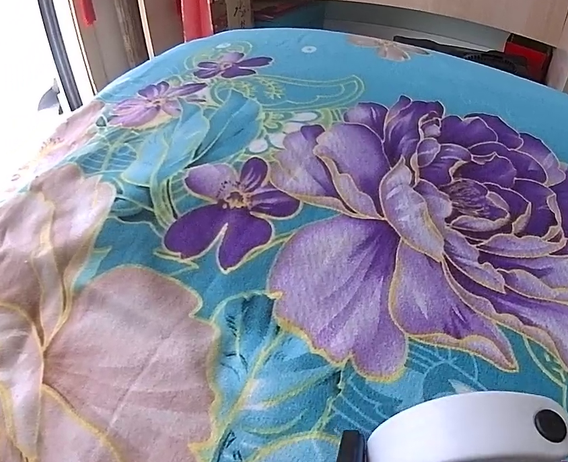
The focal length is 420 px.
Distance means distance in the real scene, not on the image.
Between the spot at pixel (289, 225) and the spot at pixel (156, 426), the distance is 4.2 inches.
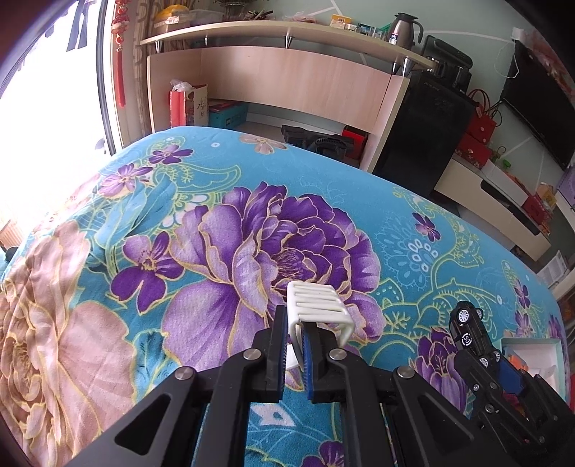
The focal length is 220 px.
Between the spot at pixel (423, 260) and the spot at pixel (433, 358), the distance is 4.3 inches.
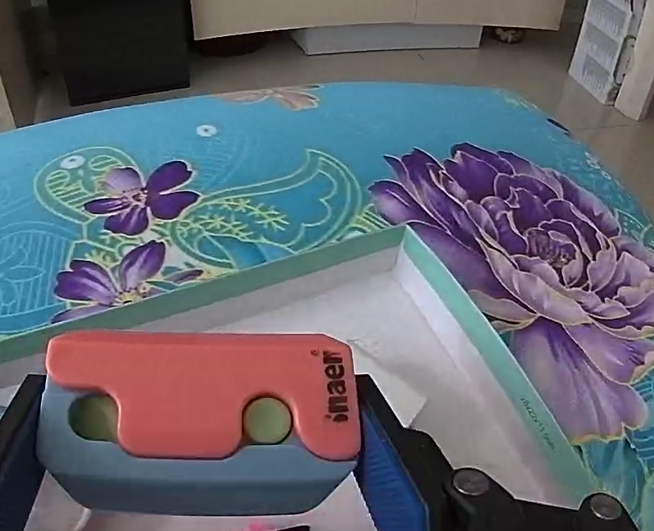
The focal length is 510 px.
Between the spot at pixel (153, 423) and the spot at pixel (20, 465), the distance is 1.1 inches.
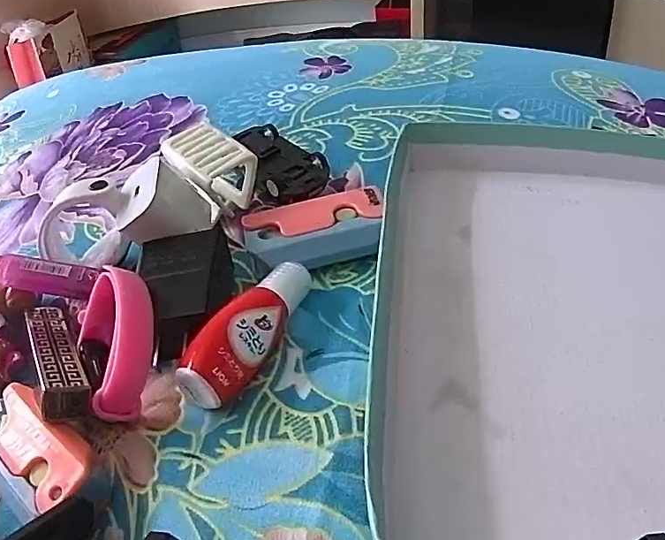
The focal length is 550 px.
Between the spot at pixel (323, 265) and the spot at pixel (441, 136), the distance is 4.0 inches.
